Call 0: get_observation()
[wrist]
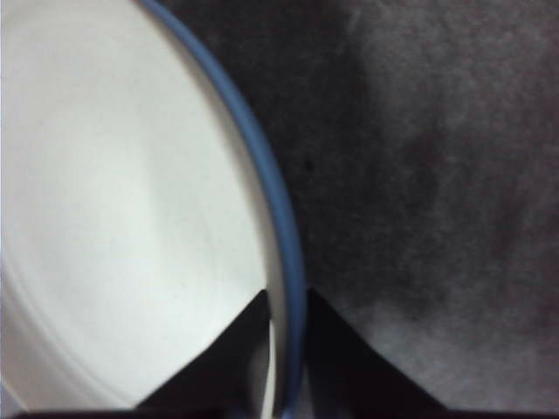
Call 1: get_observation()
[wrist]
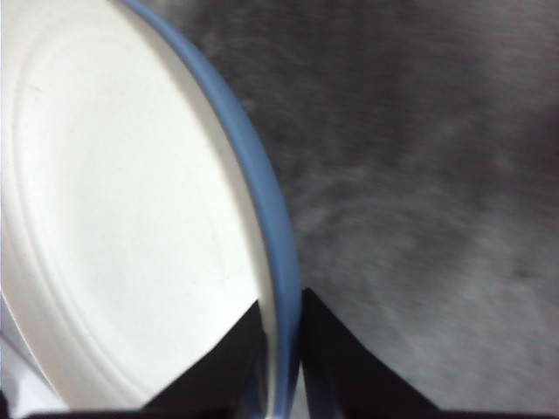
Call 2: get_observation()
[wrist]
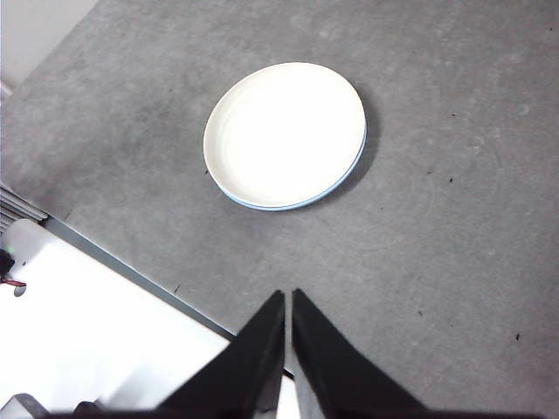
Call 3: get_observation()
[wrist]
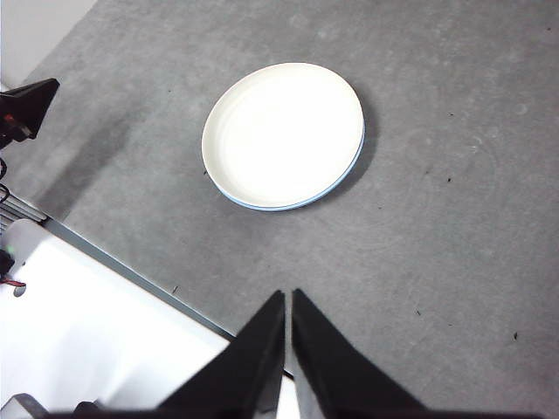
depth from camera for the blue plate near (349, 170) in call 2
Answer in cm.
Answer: The blue plate near (349, 170) in call 2 has a depth from the camera of 43.6 cm.
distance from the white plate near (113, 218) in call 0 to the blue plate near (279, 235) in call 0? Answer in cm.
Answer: The estimated distance from the blue plate near (279, 235) in call 0 to the white plate near (113, 218) in call 0 is 8.5 cm.
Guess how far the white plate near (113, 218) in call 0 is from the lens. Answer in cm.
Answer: In camera coordinates, the white plate near (113, 218) in call 0 has a depth of 16.3 cm.
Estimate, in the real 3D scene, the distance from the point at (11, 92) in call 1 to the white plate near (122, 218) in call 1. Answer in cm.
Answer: The straight-line distance between the point at (11, 92) in call 1 and the white plate near (122, 218) in call 1 is 7.8 cm.
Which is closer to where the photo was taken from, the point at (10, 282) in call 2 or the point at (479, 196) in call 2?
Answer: Comparing how far the point at (10, 282) in call 2 and the point at (479, 196) in call 2 are from the camera, the nearer is the point at (479, 196) in call 2.
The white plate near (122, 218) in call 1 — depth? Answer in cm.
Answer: By my estimate, the white plate near (122, 218) in call 1 is 17.9 cm from the camera.
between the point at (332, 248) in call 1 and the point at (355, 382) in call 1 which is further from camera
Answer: Between the point at (332, 248) in call 1 and the point at (355, 382) in call 1, the greater distance from the camera belongs to the point at (332, 248) in call 1.
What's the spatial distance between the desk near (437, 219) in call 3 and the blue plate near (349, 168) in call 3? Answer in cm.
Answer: The desk near (437, 219) in call 3 and the blue plate near (349, 168) in call 3 are 10.6 cm apart.
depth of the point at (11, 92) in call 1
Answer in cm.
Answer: The z-distance from the camera to the point at (11, 92) in call 1 is 18.2 cm.
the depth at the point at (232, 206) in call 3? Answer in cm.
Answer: The distance from the camera to the point at (232, 206) in call 3 is 49.0 cm.
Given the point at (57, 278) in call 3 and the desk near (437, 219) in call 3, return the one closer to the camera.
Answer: Checking the point at (57, 278) in call 3 against the desk near (437, 219) in call 3, the one with less depth is the desk near (437, 219) in call 3.
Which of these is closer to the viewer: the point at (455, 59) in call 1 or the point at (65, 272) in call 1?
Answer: Checking the point at (455, 59) in call 1 against the point at (65, 272) in call 1, the one with less depth is the point at (455, 59) in call 1.
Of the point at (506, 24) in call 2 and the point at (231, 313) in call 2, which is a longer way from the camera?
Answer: Between the point at (506, 24) in call 2 and the point at (231, 313) in call 2, the greater distance from the camera belongs to the point at (506, 24) in call 2.
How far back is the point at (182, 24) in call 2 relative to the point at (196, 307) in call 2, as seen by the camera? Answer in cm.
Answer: Taking the point at (196, 307) in call 2 as the reference, the point at (182, 24) in call 2 is farther away by 23.6 cm.
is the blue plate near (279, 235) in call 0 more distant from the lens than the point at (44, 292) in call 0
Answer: No
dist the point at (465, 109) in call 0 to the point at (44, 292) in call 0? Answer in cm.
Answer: distance from the point at (465, 109) in call 0 to the point at (44, 292) in call 0 is roughly 20.6 cm
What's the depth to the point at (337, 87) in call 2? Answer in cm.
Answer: Measured from the camera, the point at (337, 87) in call 2 is 48.8 cm away.
